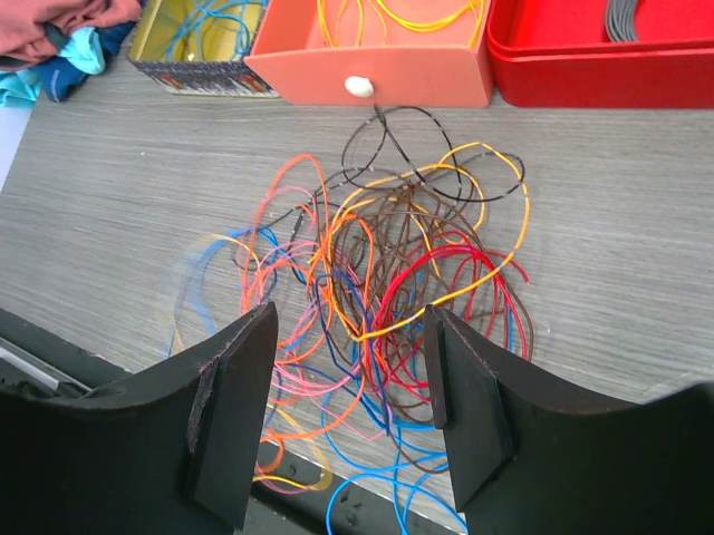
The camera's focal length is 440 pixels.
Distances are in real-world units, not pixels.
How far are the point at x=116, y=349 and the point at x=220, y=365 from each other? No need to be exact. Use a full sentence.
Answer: distance from the point at x=116, y=349 to the point at x=220, y=365 is roughly 40 centimeters
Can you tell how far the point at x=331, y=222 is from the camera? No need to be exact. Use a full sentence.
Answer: In camera coordinates, the point at x=331, y=222 has a depth of 35 centimeters.
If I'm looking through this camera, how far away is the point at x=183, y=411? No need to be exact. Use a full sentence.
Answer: Looking through the camera, the point at x=183, y=411 is about 7 centimeters away.
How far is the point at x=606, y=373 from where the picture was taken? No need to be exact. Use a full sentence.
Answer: From the lens, the point at x=606, y=373 is about 25 centimeters away.
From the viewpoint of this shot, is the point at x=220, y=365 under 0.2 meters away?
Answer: yes
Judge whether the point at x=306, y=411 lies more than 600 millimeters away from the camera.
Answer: no
